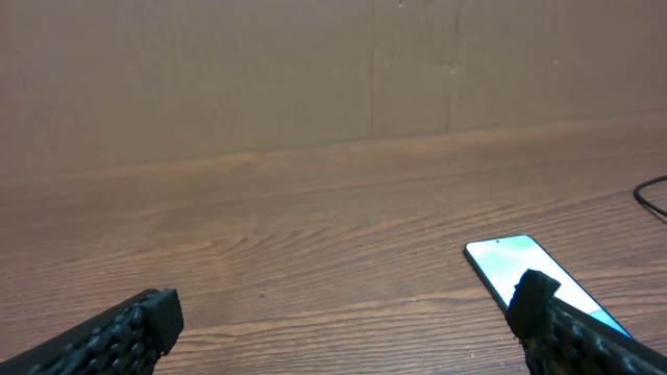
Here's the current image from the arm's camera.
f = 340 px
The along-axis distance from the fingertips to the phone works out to 0.20 m.
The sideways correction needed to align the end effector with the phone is 0.17 m right.
